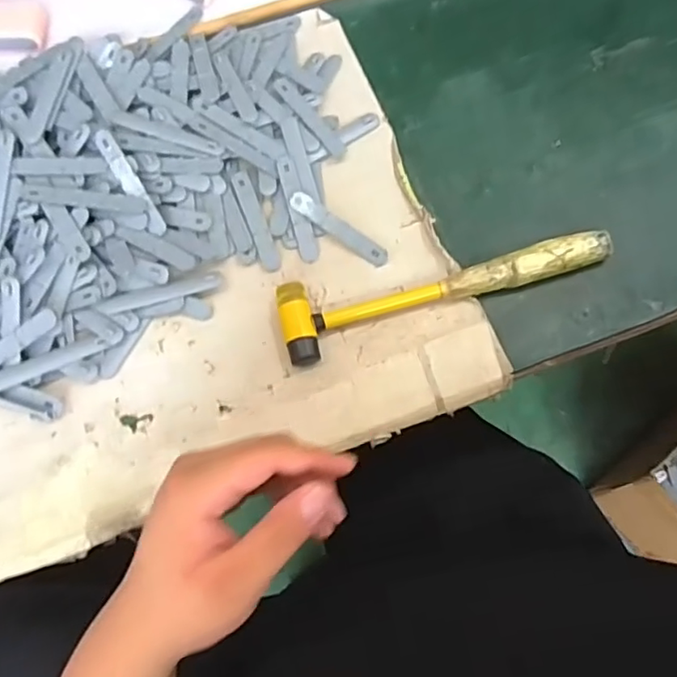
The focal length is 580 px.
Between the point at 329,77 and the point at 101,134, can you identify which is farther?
the point at 329,77

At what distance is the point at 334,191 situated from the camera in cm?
50.6

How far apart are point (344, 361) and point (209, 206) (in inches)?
6.89

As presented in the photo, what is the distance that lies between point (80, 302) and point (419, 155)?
0.31 metres

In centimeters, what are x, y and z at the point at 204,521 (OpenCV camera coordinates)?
(-6.5, 8.9, 28.2)

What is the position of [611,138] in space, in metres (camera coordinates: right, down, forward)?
(0.243, -0.177, 0.518)

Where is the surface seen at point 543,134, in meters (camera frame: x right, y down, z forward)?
(0.184, -0.183, 0.523)

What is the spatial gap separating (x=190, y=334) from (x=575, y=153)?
1.203ft

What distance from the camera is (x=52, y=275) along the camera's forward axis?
454 mm

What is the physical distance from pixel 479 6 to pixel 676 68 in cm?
19.4

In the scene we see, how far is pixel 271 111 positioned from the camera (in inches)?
20.16

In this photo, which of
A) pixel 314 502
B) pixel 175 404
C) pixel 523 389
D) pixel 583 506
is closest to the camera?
pixel 314 502

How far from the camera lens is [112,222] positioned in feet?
1.55

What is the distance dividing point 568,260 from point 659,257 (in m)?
0.08

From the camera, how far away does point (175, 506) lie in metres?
0.28

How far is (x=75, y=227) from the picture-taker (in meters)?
0.46

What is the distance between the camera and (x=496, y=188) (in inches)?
19.79

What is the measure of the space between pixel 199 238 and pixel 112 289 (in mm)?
80

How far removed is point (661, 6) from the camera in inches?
22.33

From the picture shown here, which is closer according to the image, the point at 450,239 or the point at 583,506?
the point at 450,239

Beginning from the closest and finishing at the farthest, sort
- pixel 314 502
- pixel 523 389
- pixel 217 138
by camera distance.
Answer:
pixel 314 502
pixel 217 138
pixel 523 389

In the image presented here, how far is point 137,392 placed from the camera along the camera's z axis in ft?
1.48

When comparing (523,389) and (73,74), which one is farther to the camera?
(523,389)
